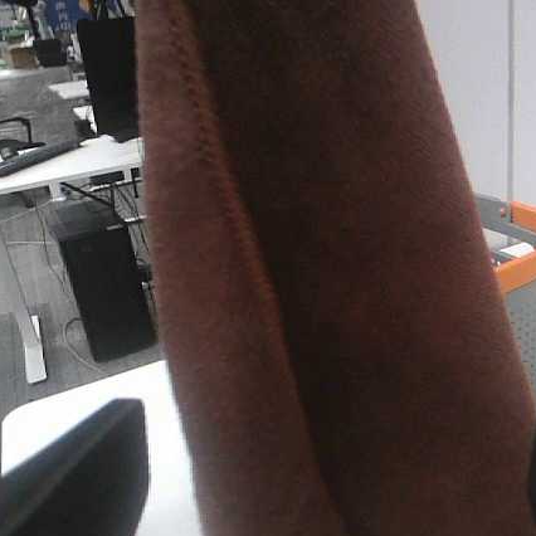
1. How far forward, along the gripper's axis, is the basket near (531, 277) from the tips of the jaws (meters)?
0.308
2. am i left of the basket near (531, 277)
Yep.
